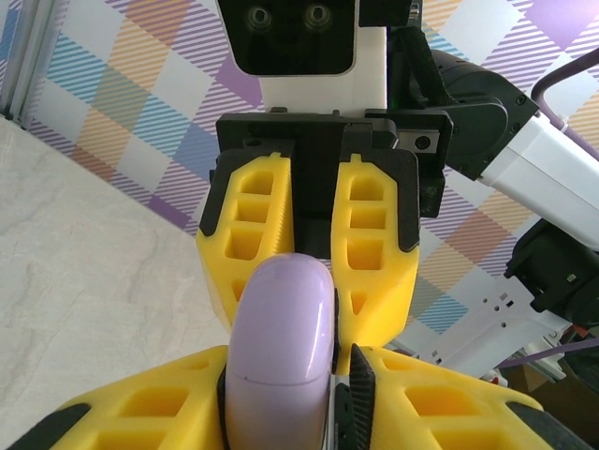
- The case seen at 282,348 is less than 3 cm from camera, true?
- no
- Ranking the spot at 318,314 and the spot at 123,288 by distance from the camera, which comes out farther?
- the spot at 123,288
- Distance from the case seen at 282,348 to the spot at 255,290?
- about 1.3 cm
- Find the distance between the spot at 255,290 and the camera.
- about 7.3 cm
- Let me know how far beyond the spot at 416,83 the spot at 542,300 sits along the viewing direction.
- about 14.6 cm
